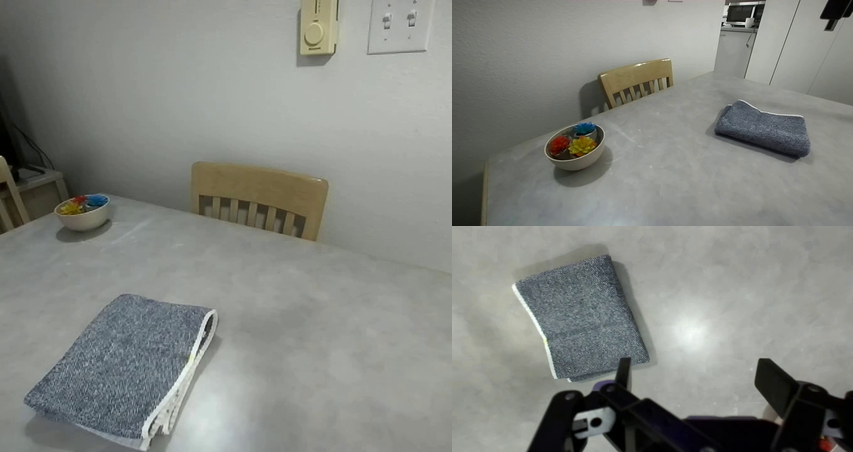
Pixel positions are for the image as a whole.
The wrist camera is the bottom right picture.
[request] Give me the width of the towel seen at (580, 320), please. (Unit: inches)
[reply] Around 8.0 inches across.
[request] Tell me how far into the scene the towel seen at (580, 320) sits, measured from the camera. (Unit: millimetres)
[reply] Depth: 479 millimetres.
